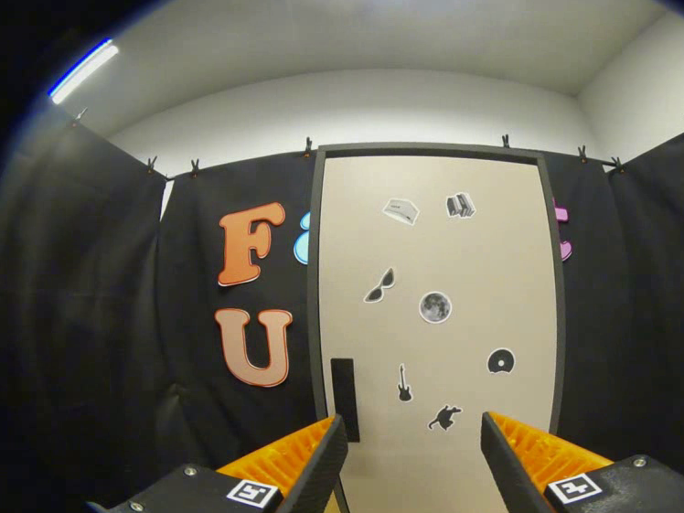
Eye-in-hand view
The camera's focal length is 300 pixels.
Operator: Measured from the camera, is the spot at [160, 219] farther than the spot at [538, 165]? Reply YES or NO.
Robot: YES
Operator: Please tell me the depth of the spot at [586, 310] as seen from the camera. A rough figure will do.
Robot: 823 mm
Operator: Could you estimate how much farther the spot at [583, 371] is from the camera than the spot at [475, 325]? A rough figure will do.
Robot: 398 mm
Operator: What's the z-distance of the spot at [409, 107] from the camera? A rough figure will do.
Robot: 1438 mm
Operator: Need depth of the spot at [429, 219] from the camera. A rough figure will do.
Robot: 403 mm
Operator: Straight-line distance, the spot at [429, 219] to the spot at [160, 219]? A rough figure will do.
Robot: 1221 mm
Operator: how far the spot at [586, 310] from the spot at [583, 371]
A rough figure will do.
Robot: 278 mm
